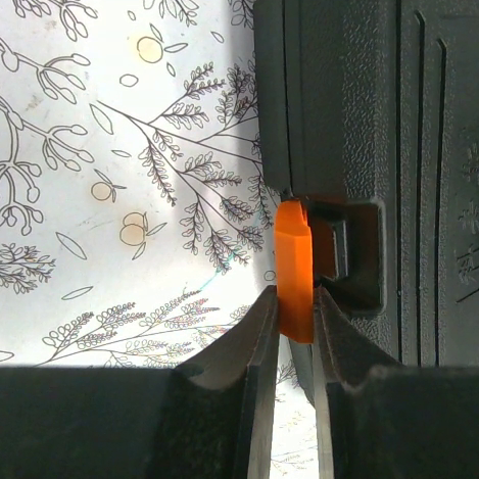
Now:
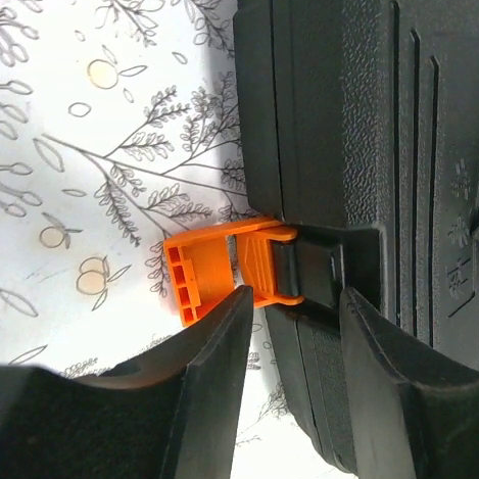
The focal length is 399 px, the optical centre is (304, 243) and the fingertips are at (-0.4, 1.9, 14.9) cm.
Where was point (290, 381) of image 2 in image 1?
[299, 357]
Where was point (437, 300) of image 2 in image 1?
[444, 283]
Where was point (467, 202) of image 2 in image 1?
out of view
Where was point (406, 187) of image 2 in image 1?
[409, 166]
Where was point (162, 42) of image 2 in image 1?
[203, 22]
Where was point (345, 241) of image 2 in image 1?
[348, 217]
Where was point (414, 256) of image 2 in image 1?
[417, 236]
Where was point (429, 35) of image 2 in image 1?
[435, 17]
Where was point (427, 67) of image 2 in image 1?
[433, 50]
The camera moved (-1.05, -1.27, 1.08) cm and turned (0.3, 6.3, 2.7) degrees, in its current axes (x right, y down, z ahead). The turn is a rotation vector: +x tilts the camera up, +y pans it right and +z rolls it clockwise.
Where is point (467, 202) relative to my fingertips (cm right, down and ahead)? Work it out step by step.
Match in image 1: out of view, so can't triangulate
Estimated depth ≈ 17.8 cm
Right of the camera = (x − centre x) × depth / focal length = (467 − 304) × 17.8 / 399 = 7.3 cm
Down from the camera = (y − centre y) × depth / focal length = (202 − 243) × 17.8 / 399 = -1.8 cm
From the fingertips = (right, down, depth) − fingertips = (7.3, -1.8, 17.8) − (-0.4, 1.9, 14.9) = (7.7, -3.7, 2.9) cm
Is that point where the fingertips would close? no
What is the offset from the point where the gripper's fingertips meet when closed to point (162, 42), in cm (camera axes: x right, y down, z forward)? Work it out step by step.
Match in image 1: (203, 22)
Lens distortion: small
Corrected for the turn = (203, 22) rotated by (-0.3, -6.3, -2.7) degrees = (144, 23)
Disparity in y = 23 − 42 = -19 px
Pixels from centre = 23 − 243 = -220 px
Depth = (focal length × move down − pixels from centre × move ahead) / disparity = (399 × (-1.27) − (-220) × 1.08) / (-19) = (-506.73 − (-237.6)) / (-19) = -269.13 / (-19) = 14.2 cm
Right of the camera ≈ -5.1 cm
Down from the camera ≈ -7.3 cm
From the fingertips = (right, down, depth) − fingertips = (-5.1, -7.3, 14.2) − (-0.4, 1.9, 14.9) = (-4.7, -9.2, -0.7) cm
Is that point where the fingertips would close? no
